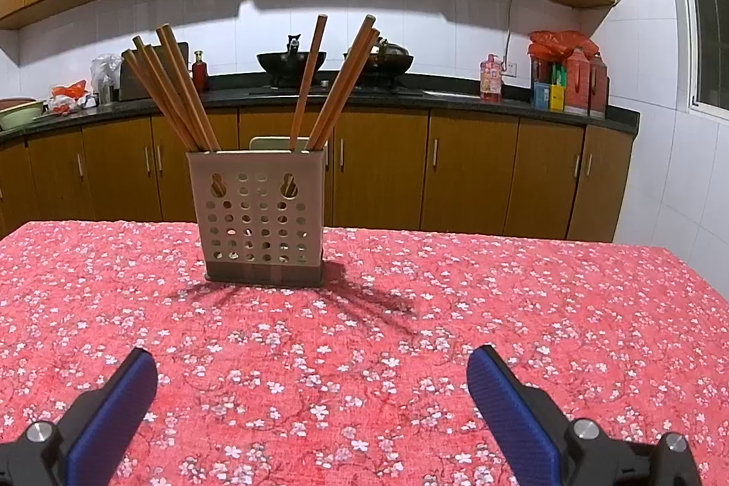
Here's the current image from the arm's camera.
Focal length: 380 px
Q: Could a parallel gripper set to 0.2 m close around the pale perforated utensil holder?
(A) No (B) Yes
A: B
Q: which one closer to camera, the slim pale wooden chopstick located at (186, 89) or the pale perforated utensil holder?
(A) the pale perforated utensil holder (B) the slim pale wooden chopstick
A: B
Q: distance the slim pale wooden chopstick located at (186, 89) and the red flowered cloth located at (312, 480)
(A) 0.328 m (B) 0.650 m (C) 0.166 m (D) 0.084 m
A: A
